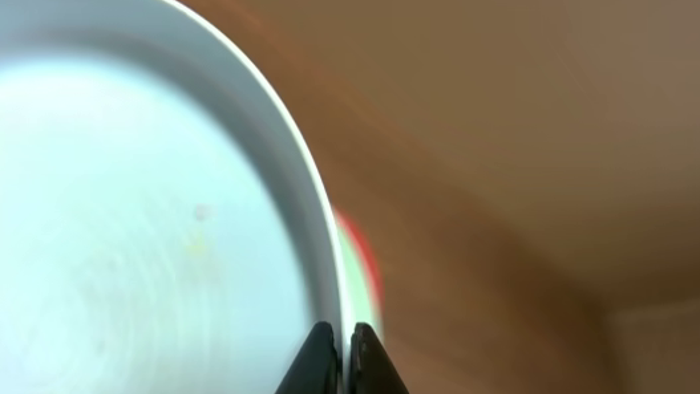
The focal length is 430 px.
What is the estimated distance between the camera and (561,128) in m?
0.449

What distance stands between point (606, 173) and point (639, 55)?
0.166 meters

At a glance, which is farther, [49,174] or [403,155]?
[403,155]

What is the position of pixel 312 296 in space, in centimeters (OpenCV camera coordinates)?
(-1.0, 2.8, 12.0)

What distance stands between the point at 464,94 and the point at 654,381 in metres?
0.668

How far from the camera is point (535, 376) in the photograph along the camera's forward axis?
0.480 m

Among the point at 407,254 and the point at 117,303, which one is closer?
the point at 117,303

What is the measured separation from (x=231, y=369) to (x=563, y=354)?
21.89 inches

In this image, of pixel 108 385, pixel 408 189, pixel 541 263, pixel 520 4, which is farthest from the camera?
pixel 541 263

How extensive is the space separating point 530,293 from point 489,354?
16.3cm

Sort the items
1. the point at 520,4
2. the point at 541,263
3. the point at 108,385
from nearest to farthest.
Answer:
the point at 108,385
the point at 520,4
the point at 541,263

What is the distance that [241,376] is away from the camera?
0.390ft

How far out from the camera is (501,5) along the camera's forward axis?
1.130ft

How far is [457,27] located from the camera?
362 millimetres

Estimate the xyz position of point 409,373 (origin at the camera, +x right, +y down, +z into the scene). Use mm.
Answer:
(45, 134, 332)

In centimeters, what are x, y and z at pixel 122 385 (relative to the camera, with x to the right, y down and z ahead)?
(-6.2, 5.1, 11.6)

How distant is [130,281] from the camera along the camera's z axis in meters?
0.124

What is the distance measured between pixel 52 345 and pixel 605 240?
0.676 metres

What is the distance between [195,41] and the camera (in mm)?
127

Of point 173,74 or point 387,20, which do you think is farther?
point 387,20

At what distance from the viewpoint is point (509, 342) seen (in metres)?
0.464

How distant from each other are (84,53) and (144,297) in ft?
0.247

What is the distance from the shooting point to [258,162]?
129 mm
